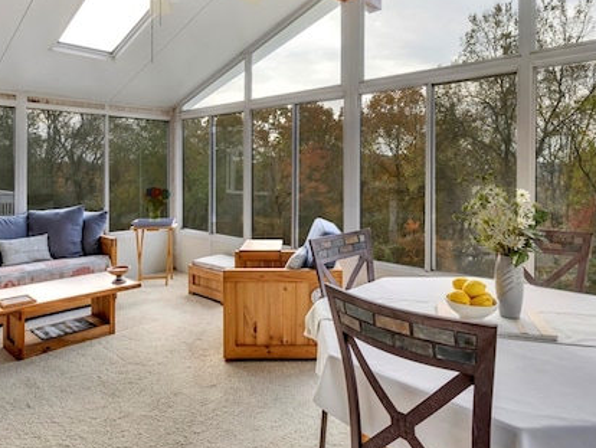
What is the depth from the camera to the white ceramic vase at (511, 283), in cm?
173.9
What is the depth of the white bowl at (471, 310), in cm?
170.4
